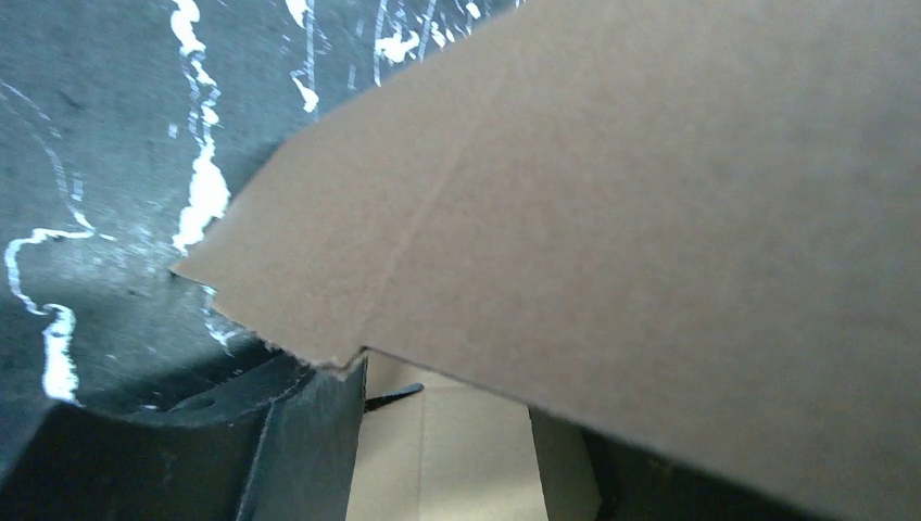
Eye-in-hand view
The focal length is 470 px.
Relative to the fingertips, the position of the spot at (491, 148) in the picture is higher.
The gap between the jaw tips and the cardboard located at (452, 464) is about 7.4 cm.
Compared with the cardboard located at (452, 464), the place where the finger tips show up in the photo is higher.
